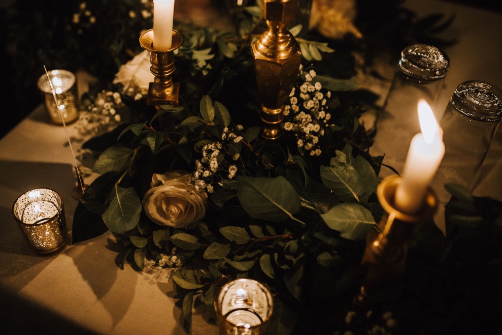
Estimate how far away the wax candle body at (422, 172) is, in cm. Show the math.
Edge pixels: (437, 131), (412, 213)
Physical span ~ 9.2 cm
Apparent span = sqrt((437 - 412)**2 + (213 - 131)**2) = 86 px
Focal length ~ 410 px
Distance from the camera = focal length * physical span / apparent span = 410 * 9.2 / 86 = 43.9 cm
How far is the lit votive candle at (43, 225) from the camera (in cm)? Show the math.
Edge pixels: (39, 187), (39, 255)
Physical span ~ 13.2 cm
Apparent span = 255 - 187 = 68 px
Distance from the camera = focal length * physical span / apparent span = 410 * 13.2 / 68 = 79.6 cm
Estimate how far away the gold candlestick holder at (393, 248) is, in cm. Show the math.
Edge pixels: (398, 175), (370, 302)
Physical span ~ 16.2 cm
Apparent span = sqrt((398 - 370)**2 + (302 - 175)**2) = 130 px
Distance from the camera = focal length * physical span / apparent span = 410 * 16.2 / 130 = 51.1 cm
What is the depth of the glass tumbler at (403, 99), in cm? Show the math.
Edge pixels: (431, 45), (385, 175)
Physical span ~ 35.0 cm
Apparent span = sqrt((431 - 385)**2 + (175 - 45)**2) = 138 px
Distance from the camera = focal length * physical span / apparent span = 410 * 35.0 / 138 = 104.0 cm
